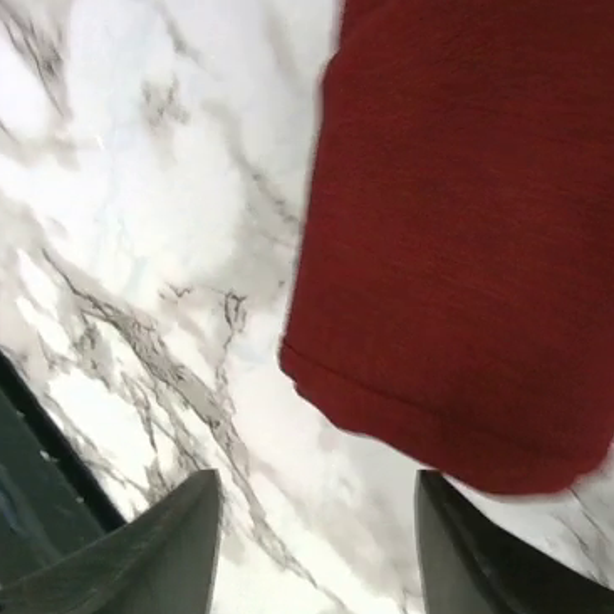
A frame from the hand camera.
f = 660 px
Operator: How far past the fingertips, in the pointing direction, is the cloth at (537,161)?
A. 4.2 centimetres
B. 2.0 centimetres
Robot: A
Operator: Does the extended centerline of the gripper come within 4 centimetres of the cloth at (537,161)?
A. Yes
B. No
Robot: B
